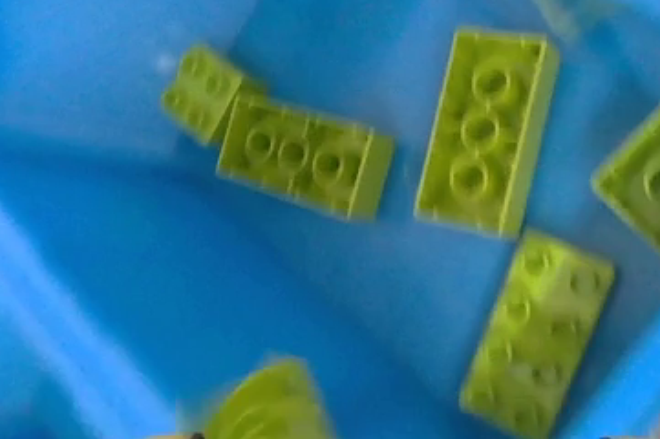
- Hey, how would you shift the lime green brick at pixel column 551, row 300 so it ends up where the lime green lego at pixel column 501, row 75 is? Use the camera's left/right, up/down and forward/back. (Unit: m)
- 0.016 meters to the left; 0.073 meters up; 0.003 meters forward
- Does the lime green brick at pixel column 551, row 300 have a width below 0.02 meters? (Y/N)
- N
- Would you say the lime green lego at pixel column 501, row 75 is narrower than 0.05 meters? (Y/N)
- Y
